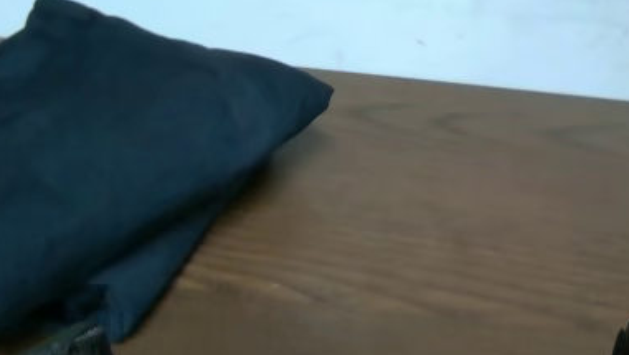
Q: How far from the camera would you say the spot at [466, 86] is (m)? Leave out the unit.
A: 0.592
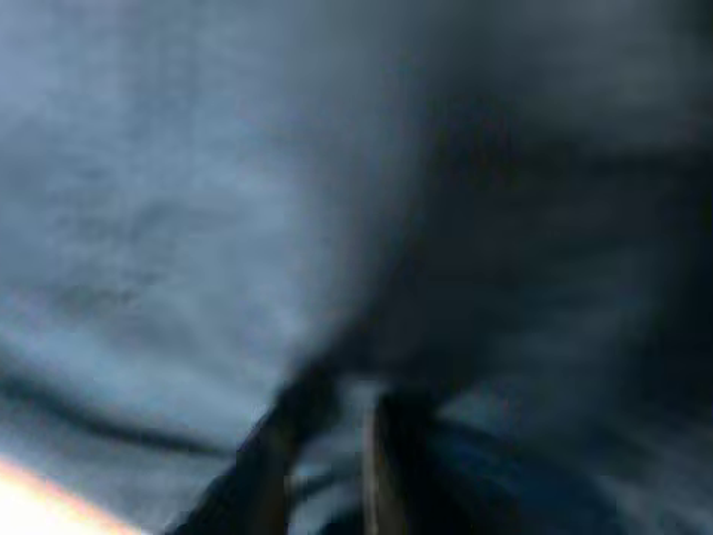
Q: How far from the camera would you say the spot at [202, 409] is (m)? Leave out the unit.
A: 0.109
